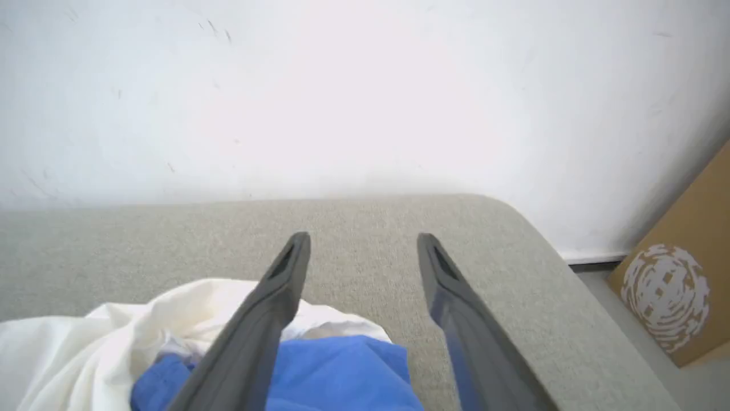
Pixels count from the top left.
1. What's the spatial distance between the surface at (404,315) and the surface at (193,88)?
About 409 mm, straight-line.
2. What's the camera depth reading for the surface at (421,137)?
I'd say 484 mm.
3. Guess how far the surface at (71,55) is from the lens.
Somewhere near 358 mm.
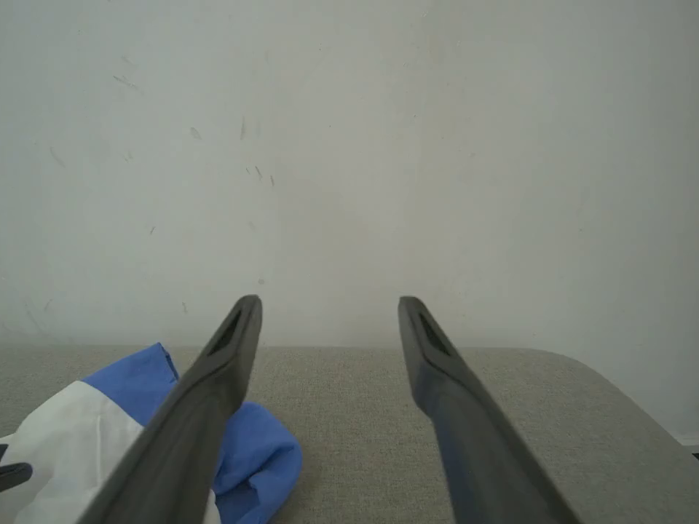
4. What's the spatial distance between the surface at (393,226) and the surface at (556,468)?
About 319 mm, straight-line.
5. What's the camera depth reading for the surface at (20,410)?
I'd say 305 mm.
6. Guess how far the surface at (577,424) is from the lens.
Somewhere near 332 mm.
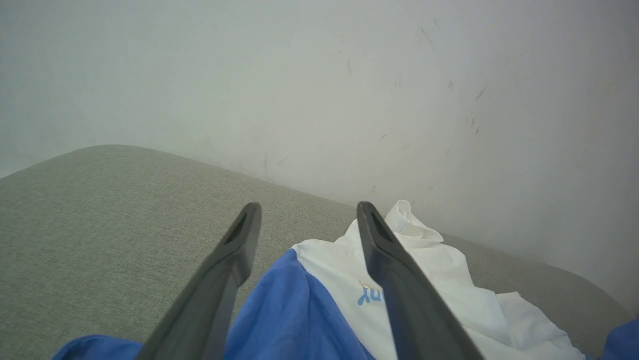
7. What's the spatial distance between the surface at (175,123) and the surface at (569,309)?
About 783 mm, straight-line.
8. What's the camera depth reading for the surface at (175,123)?
I'd say 544 mm.
9. Guess how far the surface at (418,180) is from the lens.
Somewhere near 564 mm.
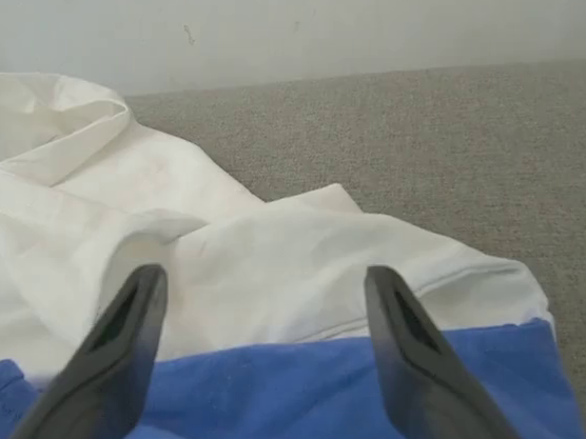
10. What's the spatial distance between the surface at (493,327) and the surface at (557,106)?
About 182 mm, straight-line.
11. What's the camera depth reading for the surface at (493,327)?
I'd say 171 mm.
12. Guess how far the surface at (562,235) is from the lens.
Somewhere near 222 mm.
